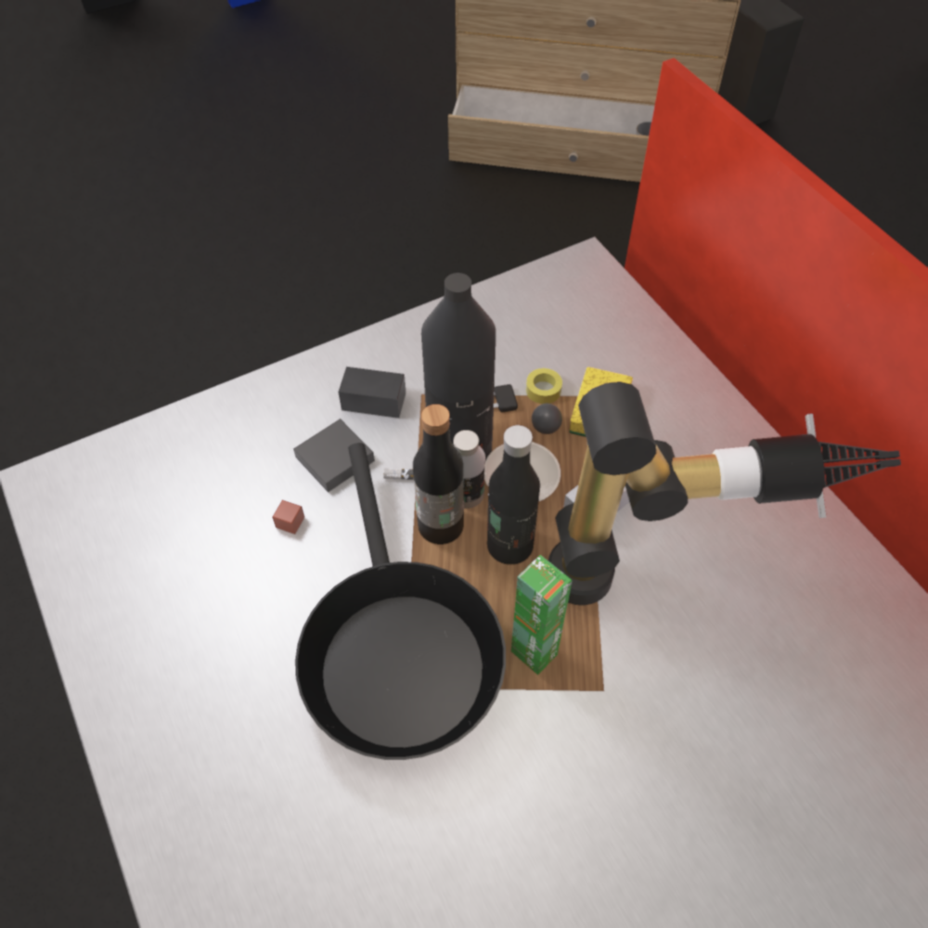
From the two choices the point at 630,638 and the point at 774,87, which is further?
the point at 774,87

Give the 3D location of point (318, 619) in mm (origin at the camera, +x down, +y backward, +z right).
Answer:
(183, -1081, -171)

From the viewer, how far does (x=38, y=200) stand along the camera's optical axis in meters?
2.804

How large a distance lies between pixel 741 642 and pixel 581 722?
0.726 feet

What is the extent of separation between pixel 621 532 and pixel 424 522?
256 millimetres

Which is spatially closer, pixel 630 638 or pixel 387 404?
pixel 630 638

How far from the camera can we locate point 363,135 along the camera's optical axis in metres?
2.983

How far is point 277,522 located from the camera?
117.5 cm

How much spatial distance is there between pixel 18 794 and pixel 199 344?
46.73 inches

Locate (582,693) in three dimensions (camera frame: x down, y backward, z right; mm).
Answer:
(266, -1062, 137)

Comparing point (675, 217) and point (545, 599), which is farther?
point (675, 217)

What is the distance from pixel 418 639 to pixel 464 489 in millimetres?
200

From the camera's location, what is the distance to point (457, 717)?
1.042 meters

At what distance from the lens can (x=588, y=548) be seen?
1029 mm

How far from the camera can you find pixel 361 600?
111.7 centimetres

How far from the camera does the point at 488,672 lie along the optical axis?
1059mm

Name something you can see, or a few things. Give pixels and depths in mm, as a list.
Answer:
- bottle (461, 361): 1049 mm

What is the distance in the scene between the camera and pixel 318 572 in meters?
1.155
